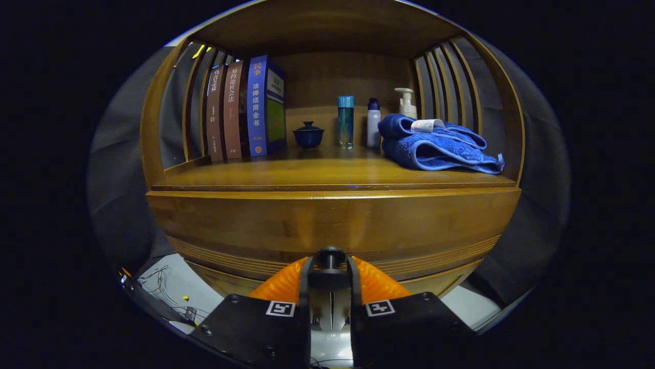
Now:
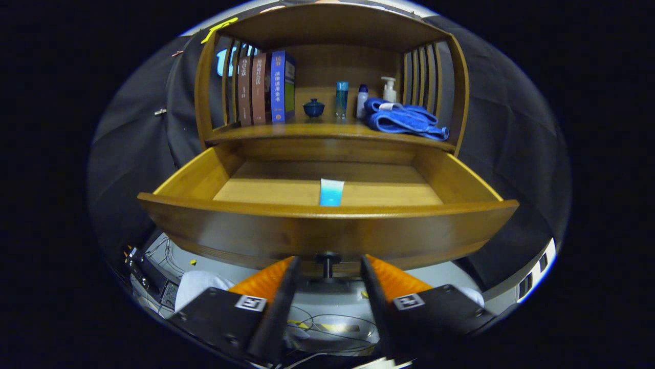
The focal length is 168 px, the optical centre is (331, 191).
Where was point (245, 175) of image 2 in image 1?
hidden
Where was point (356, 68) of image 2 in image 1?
[360, 79]
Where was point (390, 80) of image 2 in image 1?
[406, 91]
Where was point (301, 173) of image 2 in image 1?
hidden
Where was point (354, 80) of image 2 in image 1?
[359, 95]
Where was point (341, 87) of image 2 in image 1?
[344, 103]
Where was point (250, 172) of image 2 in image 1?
hidden
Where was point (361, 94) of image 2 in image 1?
[371, 112]
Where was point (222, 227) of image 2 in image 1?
moved
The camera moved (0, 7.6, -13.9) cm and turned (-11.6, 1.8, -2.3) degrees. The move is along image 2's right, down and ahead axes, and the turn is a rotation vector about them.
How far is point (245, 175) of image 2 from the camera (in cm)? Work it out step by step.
In image 1: hidden, so can't triangulate
Depth ≈ 35.8 cm
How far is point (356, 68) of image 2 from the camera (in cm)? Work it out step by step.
In image 1: (360, 79)
Lens distortion: too large to triangulate
Depth ≈ 42.7 cm
